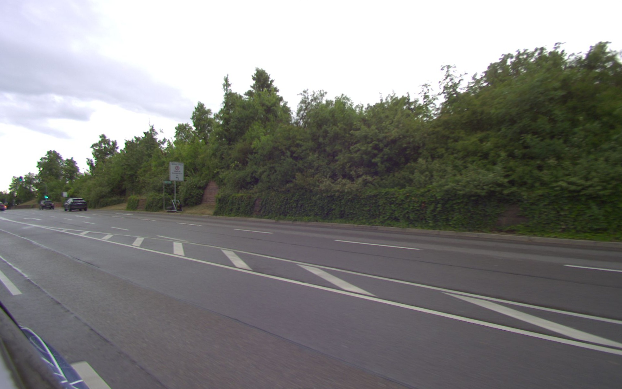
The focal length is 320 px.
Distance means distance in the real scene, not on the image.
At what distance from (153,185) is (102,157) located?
117ft

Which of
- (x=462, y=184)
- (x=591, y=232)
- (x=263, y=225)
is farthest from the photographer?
(x=263, y=225)

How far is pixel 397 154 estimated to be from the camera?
14861 millimetres

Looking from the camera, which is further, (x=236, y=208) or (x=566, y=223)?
(x=236, y=208)

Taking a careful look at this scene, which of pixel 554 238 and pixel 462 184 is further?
pixel 462 184

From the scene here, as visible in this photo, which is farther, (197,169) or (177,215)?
(197,169)

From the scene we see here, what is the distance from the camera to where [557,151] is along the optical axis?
408 inches

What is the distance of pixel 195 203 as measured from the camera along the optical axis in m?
29.0

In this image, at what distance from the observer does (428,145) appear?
13.7m

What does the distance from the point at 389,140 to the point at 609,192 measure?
24.8 feet

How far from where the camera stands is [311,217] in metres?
16.7

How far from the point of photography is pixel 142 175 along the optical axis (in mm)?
39003

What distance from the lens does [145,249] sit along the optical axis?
394 inches

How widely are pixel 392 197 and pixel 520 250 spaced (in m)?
5.83

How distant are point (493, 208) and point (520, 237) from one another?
1371 millimetres

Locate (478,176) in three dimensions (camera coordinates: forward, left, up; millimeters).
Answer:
(11246, -5974, 584)

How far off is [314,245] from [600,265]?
659cm

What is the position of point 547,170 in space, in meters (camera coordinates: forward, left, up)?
(9.91, -7.40, 0.67)

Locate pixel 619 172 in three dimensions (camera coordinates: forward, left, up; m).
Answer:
(8.79, -8.51, 0.56)

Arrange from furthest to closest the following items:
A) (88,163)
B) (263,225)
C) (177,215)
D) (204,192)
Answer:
(88,163) → (204,192) → (177,215) → (263,225)

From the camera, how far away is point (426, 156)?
13.7m

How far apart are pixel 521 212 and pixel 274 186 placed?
13.1 m

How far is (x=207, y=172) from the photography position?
95.6 feet
